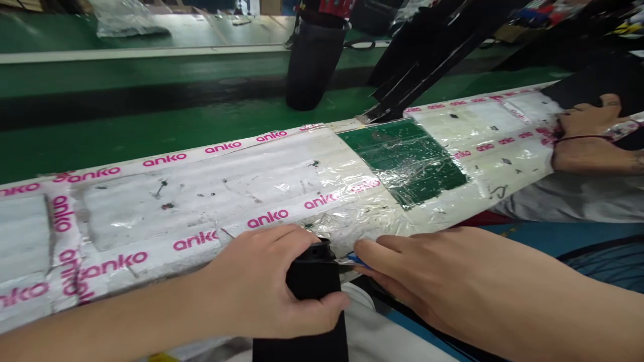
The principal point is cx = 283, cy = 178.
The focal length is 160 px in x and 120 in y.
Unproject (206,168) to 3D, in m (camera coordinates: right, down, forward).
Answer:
(-0.126, -0.022, 0.258)

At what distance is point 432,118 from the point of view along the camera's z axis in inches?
15.94

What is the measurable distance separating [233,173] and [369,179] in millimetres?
246

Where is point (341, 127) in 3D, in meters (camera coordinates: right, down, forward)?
(0.130, -0.155, 0.353)

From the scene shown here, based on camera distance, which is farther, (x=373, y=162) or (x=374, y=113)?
(x=374, y=113)

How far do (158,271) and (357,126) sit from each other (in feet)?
1.58

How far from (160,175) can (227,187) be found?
4.20 inches

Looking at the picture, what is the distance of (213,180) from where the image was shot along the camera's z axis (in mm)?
251

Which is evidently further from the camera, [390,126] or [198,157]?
[390,126]

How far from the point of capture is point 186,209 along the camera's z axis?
0.23 metres

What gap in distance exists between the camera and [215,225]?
0.23 meters

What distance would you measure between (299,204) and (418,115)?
1.461ft

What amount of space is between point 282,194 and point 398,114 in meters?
0.36

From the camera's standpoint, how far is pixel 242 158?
0.898 feet

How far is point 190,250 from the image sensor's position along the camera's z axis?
212mm

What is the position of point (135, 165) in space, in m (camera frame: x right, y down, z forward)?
(-0.239, -0.028, 0.253)

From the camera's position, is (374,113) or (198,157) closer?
(198,157)

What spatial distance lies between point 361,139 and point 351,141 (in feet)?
0.09

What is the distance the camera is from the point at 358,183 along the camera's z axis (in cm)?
28.9

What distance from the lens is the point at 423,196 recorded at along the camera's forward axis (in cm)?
30.0

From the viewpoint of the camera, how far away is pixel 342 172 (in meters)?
0.29

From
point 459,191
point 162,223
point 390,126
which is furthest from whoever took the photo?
point 390,126

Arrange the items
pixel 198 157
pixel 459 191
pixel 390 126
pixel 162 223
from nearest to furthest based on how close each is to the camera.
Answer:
pixel 162 223 < pixel 198 157 < pixel 459 191 < pixel 390 126
